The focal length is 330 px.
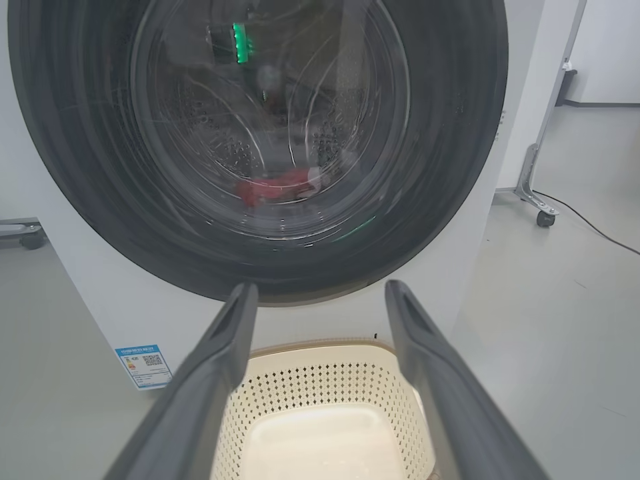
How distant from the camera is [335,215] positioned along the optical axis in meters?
0.39

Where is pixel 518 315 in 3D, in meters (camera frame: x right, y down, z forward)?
(0.469, 0.179, 0.754)

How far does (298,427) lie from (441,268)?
312 millimetres

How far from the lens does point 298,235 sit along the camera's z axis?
392mm

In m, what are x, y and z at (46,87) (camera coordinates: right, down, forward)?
(-0.229, -0.128, 0.265)

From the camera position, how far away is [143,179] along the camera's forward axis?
1.112ft

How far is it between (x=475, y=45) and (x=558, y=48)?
2.712 ft

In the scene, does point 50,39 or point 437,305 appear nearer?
point 50,39

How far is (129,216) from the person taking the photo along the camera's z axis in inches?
13.53

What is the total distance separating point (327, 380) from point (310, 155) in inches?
12.58

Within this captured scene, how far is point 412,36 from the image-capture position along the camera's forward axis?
315 mm

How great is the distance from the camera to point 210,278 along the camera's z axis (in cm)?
39.2

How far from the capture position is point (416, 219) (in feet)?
1.28

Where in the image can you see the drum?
[222, 146]

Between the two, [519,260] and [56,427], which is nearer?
[56,427]

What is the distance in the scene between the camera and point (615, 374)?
64.4 centimetres

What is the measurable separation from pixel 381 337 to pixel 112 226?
0.39 metres
